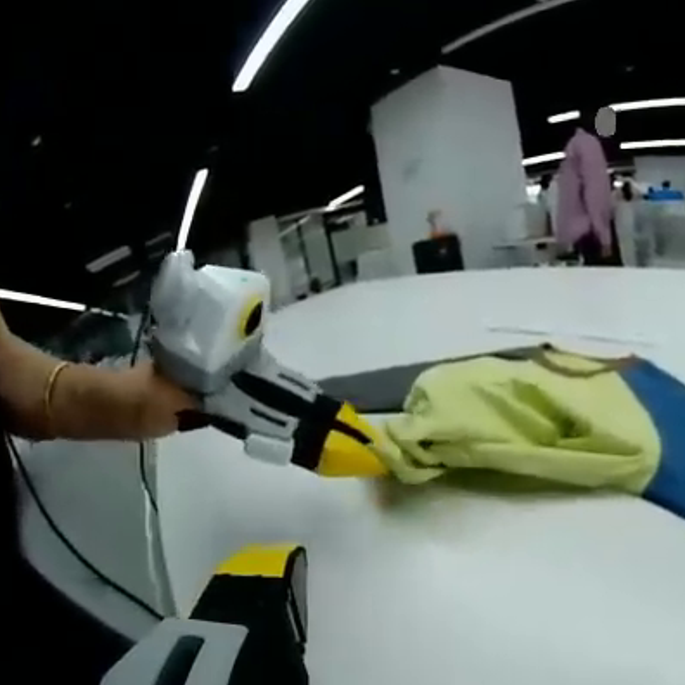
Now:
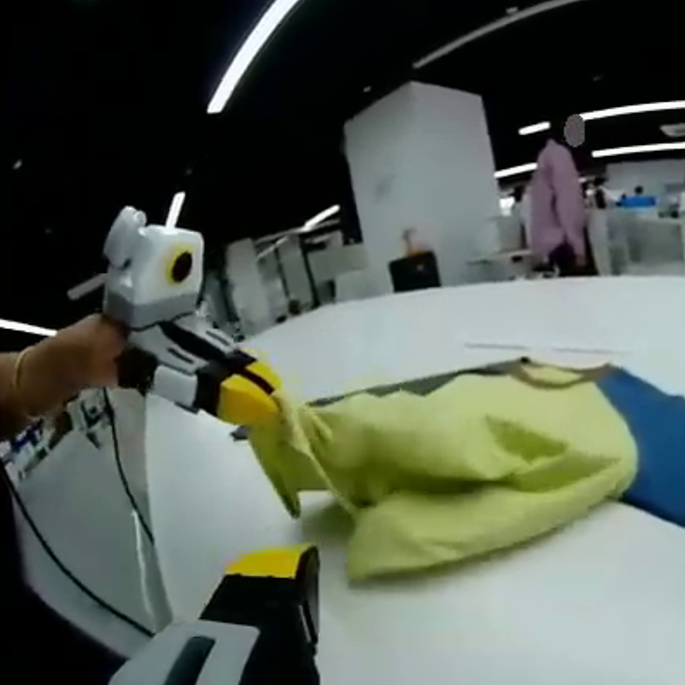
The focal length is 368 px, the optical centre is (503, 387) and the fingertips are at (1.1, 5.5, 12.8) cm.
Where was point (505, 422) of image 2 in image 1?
[528, 409]
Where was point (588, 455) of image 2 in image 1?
[611, 447]
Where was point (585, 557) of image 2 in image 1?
[602, 552]
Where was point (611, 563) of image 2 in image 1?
[627, 559]
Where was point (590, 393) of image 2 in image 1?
[614, 384]
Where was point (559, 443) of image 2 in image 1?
[582, 433]
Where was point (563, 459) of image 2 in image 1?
[585, 450]
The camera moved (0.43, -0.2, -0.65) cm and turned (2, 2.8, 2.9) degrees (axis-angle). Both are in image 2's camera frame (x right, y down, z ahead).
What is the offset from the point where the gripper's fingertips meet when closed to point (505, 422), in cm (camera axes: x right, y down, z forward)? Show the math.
In image 1: (528, 409)
Lens distortion: small
With the camera's turn undone = (528, 409) rotated by (-2, -2.8, -2.9) degrees = (511, 421)
Disparity in x = 511 - 505 = 6 px, too small to triangulate
Estimated depth ~ 28.8 cm
Right of the camera = (x - centre x) * depth / focal length = (505 - 503) * 28.8 / 368 = 0.2 cm
Down from the camera = (y - centre y) * depth / focal length = (422 - 387) * 28.8 / 368 = 2.7 cm
From the fingertips = (right, down, depth) - fingertips = (0.2, 2.7, 28.8) - (1.1, 5.5, 12.8) = (-0.9, -2.8, 16.0) cm
If I closed now, would that point be between the fingertips? no
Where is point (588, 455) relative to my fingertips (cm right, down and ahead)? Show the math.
In image 1: (611, 447)
Lens distortion: small
With the camera's turn undone = (611, 447) rotated by (-2, -2.8, -2.9) degrees = (596, 454)
Disparity in x = 596 - 588 = 8 px, too small to triangulate
Estimated depth ~ 25.7 cm
Right of the camera ~ 6.1 cm
Down from the camera ~ 4.9 cm
From the fingertips = (right, down, depth) - fingertips = (6.1, 4.9, 25.7) - (1.1, 5.5, 12.8) = (5.0, -0.6, 12.9) cm
If I closed now, would that point be between the fingertips? no
